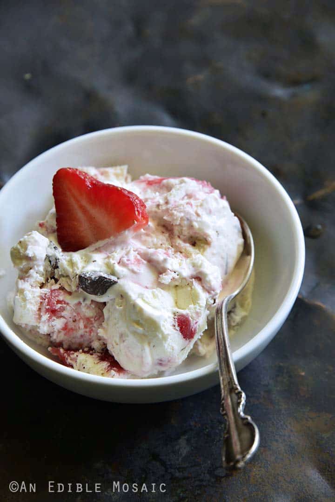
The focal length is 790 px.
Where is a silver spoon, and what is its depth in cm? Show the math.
Pixel: (229, 383)
Endpoints: (235, 467), (237, 214)
Size in the image = sqrt((237 - 235)^2 + (467 - 214)^2) = 253 px
True size ≈ 10.2 cm
Distance from the camera = focal length * true size / size in the image = 790 * 10.2 / 253 = 31.8 cm
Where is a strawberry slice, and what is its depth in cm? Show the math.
Pixel: (92, 210)
Endpoints: (55, 203), (147, 220)
Size in the image = sqrt((147 - 55)^2 + (220 - 203)^2) = 94 px
True size ≈ 4.5 cm
Distance from the camera = focal length * true size / size in the image = 790 * 4.5 / 94 = 37.8 cm
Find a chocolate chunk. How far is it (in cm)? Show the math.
Pixel: (96, 283)
Endpoints: (77, 283), (116, 283)
Size in the image = 116 - 77 = 39 px
True size ≈ 1.7 cm
Distance from the camera = focal length * true size / size in the image = 790 * 1.7 / 39 = 34.4 cm
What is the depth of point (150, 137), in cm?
43.4
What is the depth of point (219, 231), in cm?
38.5
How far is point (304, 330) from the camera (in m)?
0.419
